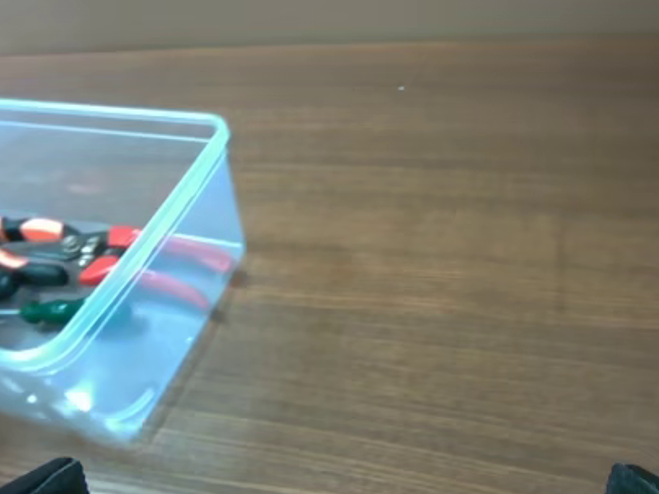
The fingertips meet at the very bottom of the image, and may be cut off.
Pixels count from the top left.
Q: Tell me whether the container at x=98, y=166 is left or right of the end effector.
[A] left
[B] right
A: [A]
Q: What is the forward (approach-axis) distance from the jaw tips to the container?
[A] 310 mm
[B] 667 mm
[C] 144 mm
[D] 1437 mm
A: [A]
